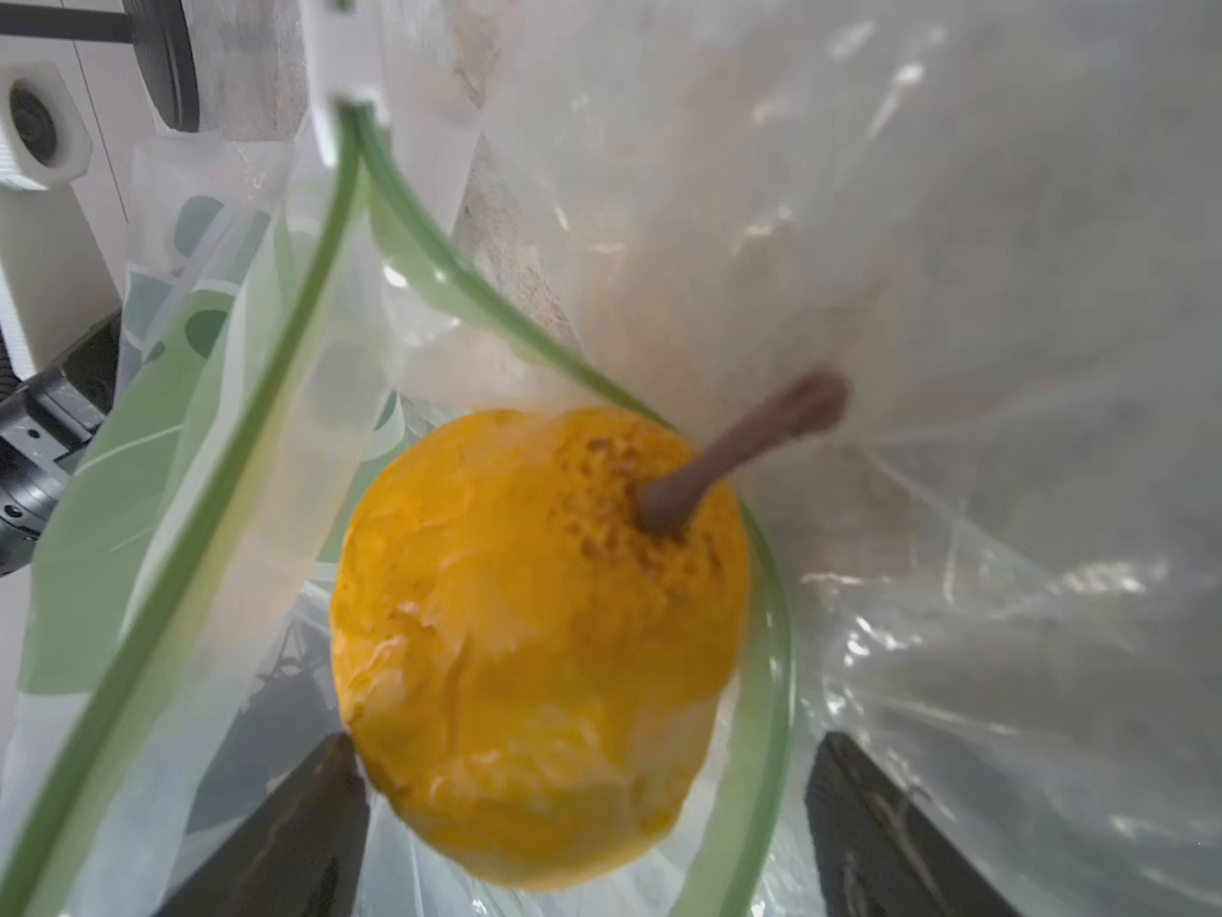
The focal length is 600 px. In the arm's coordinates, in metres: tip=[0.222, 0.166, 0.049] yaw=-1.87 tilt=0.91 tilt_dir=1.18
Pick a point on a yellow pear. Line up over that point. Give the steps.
Yellow pear: at (540, 644)
Spot straight below the gripper: (587, 755)
Gap right in the image ≈ 0.005 m, ignoring height (the point only appears left of the landing spot because of the viewpoint)
Gap up in the image ≈ 0.031 m
Image right, in the arm's axes = (cos(yaw), sin(yaw)) = (cos(-1.87), sin(-1.87)) = (-0.295, -0.956)
Image up, in the arm's axes = (-sin(yaw), cos(yaw)) = (0.956, -0.295)
Move = gap right × image right + gap up × image up = 0.005 × (-0.295, -0.956) + 0.031 × (0.956, -0.295) = (0.028, -0.014) m
Goal = tip + move = (0.222, 0.166) + (0.028, -0.014) = (0.250, 0.152) m
Distance to move = √(0.028² + (-0.014)²) = 0.031 m
Lined up before the move (within 0.02 m)? 0.031 ≥ 0.02, so no
